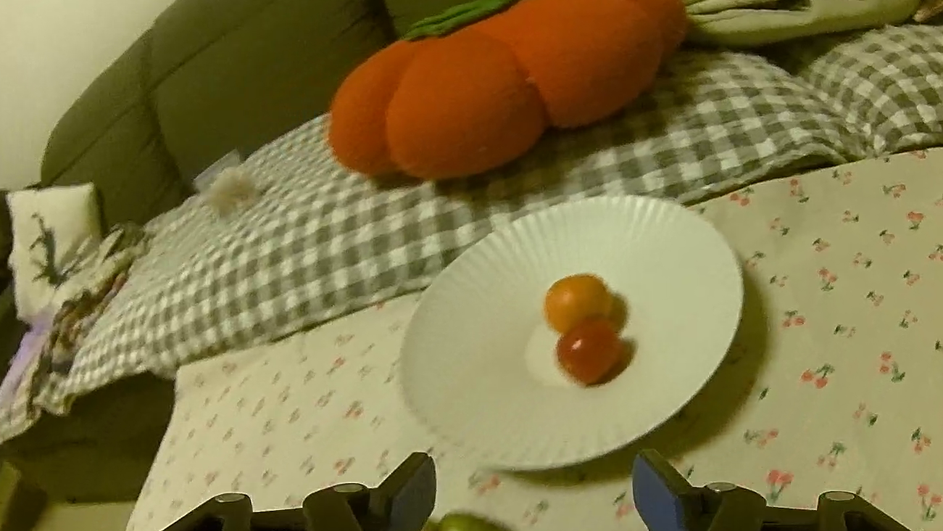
Prompt: If you stood behind the camera looking the way it points, which hand would be on the side of the cherry-print cloth at 923,347: left or right?
Response: right

Prompt: If we cropped this photo down to only its right half, would the part of the cherry-print cloth at 923,347 still be in it?
Response: yes

